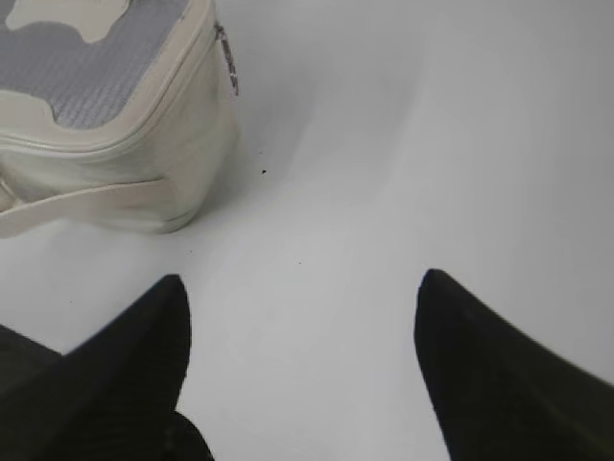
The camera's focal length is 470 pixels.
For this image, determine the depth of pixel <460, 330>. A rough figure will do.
0.09 m
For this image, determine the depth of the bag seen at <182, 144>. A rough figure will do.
0.29 m
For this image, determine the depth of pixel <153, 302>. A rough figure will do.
0.10 m
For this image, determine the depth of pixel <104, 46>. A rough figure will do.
0.27 m
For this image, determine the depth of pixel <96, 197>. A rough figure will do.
0.28 m
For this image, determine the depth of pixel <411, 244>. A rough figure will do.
0.35 m
